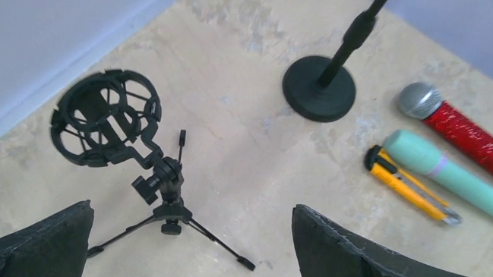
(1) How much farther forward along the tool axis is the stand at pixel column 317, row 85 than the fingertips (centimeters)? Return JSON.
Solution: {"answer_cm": 31.4}
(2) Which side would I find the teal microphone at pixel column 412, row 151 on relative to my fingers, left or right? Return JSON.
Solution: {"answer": "right"}
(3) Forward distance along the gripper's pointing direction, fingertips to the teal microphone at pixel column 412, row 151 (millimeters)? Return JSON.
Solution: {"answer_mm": 208}
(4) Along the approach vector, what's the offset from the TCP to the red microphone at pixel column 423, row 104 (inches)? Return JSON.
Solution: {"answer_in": 10.7}
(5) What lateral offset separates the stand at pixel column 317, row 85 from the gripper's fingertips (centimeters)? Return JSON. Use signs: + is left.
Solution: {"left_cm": -16.7}
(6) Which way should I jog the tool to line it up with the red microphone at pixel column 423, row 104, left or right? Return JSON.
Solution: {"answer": "right"}
